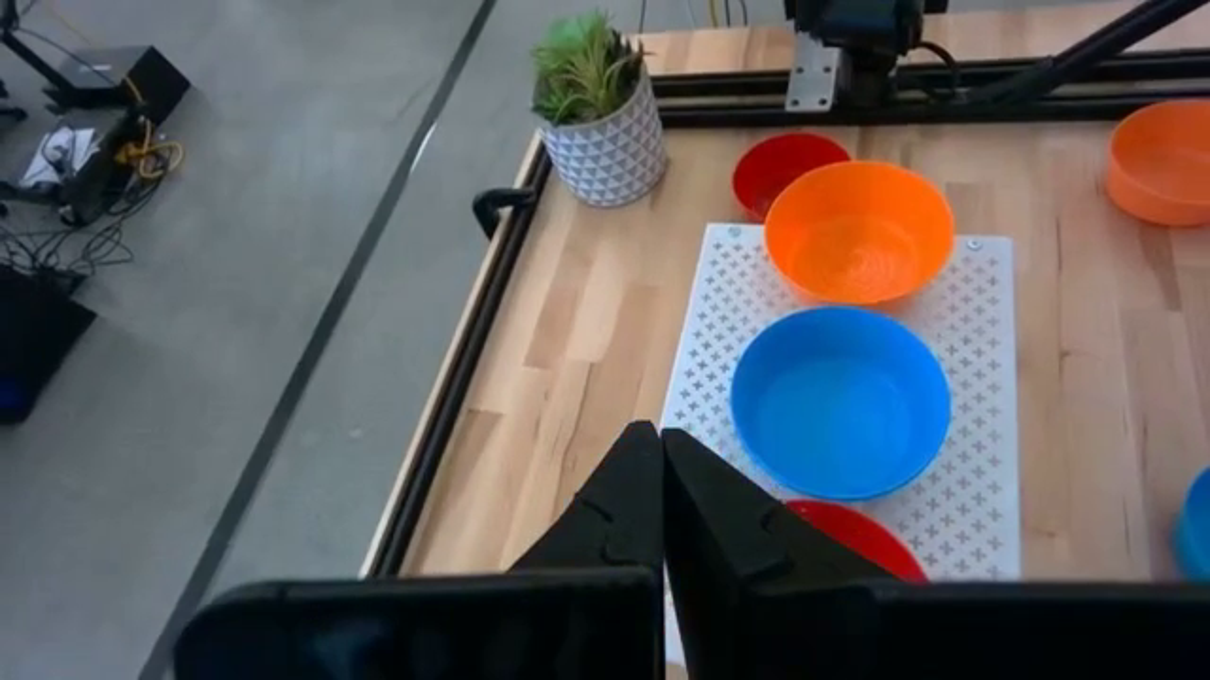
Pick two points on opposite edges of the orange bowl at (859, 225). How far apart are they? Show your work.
Actual size ≈ 11.8 cm
Opposite edges: (766, 232), (953, 232)
Apparent size = 953 − 766 = 187 px
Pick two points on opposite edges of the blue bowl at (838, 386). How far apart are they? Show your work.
Actual size ≈ 11.9 cm
Opposite edges: (732, 404), (950, 404)
Apparent size = 950 − 732 = 218 px
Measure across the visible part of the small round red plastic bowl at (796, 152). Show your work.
Actual size ≈ 11.0 cm
Opposite edges: (737, 199), (822, 136)
Apparent size = √((822 − 737)² + (199 − 136)²) = 106 px
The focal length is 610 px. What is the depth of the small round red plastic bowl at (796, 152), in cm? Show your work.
Depth = focal length × actual size ÷ apparent size = 610 × 11.0 ÷ 106 = 63.3 cm
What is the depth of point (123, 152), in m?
2.60
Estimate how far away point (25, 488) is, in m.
1.92
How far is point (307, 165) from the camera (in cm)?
240.1
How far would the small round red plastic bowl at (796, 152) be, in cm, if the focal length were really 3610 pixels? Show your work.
Depth = focal length × actual size ÷ apparent size = 3610 × 11.0 ÷ 106 = 374.6 cm
